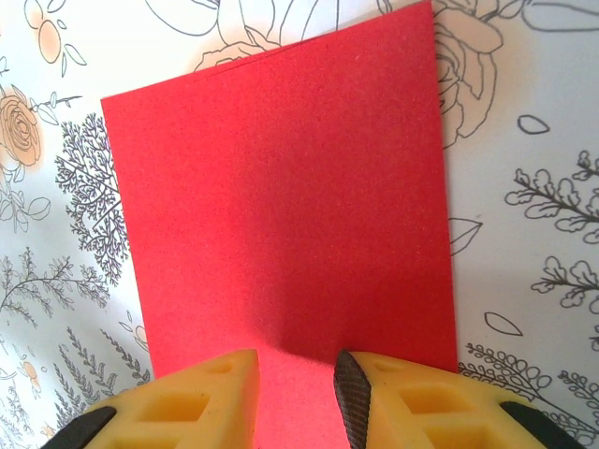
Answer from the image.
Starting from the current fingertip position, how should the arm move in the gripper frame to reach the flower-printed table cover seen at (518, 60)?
right by 1.3 inches, up by 2.8 inches and back by 0.3 inches
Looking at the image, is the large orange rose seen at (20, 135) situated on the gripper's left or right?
left
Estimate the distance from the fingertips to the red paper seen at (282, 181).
~1.8 inches
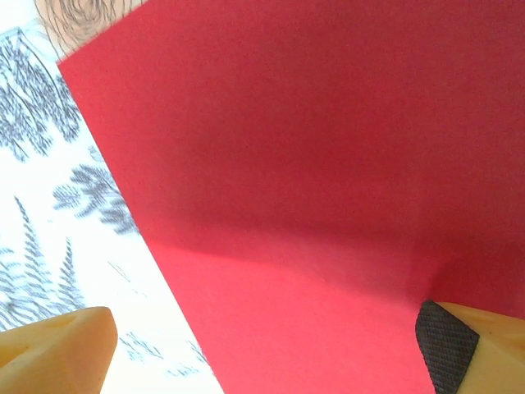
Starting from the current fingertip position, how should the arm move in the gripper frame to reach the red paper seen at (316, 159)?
right by 0.6 inches, up by 1.6 inches and forward by 0.8 inches
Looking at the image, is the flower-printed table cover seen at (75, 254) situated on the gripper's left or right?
left
